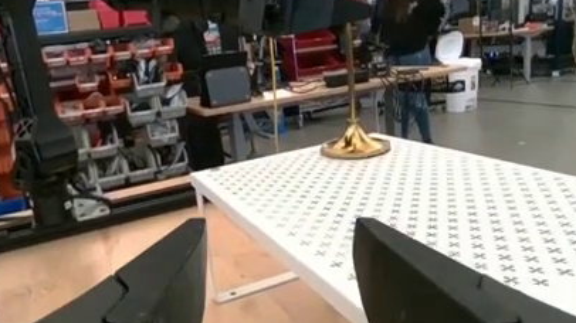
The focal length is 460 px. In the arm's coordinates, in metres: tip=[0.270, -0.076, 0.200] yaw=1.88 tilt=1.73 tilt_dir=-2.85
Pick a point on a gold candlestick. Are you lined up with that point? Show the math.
Gold candlestick: at (355, 146)
Where the gripper would land if lowered vertically: below the picture
Gap right in the picture ≈ 0.097 m
Gap up in the picture ≈ 0.325 m
Picture right, in the arm's axes = (cos(yaw), sin(yaw)) = (cos(1.88), sin(1.88)) = (-0.304, 0.953)
Picture up, in the arm's axes = (-sin(yaw), cos(yaw)) = (-0.953, -0.304)
Move = gap right × picture right + gap up × picture up = 0.097 × (-0.304, 0.953) + 0.325 × (-0.953, -0.304) = (-0.339, -0.006) m
Goal = tip + move = (0.270, -0.076) + (-0.339, -0.006) = (-0.069, -0.082) m
Length of the move = √((-0.339)² + (-0.006)²) = 0.339 m
Lined up (within 0.02 m)? 0.339 ≥ 0.02, so no
